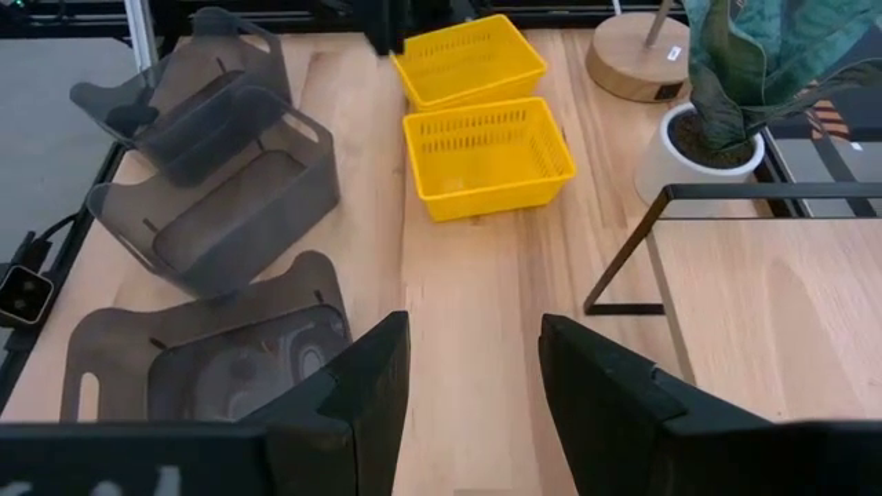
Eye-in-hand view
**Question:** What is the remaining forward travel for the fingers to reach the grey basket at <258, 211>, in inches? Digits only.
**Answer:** 10.7

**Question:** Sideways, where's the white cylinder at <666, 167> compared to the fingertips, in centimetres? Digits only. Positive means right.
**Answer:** 20.9

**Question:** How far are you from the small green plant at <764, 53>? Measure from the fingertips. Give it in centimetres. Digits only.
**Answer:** 32.0

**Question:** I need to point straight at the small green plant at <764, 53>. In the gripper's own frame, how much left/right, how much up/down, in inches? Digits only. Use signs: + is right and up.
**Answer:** [8.2, 3.0]

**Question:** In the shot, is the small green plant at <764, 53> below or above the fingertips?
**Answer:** above

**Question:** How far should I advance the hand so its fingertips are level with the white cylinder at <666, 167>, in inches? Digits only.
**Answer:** 13.2

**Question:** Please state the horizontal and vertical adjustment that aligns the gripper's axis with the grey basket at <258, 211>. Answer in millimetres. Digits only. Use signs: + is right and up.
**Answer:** [-163, -46]

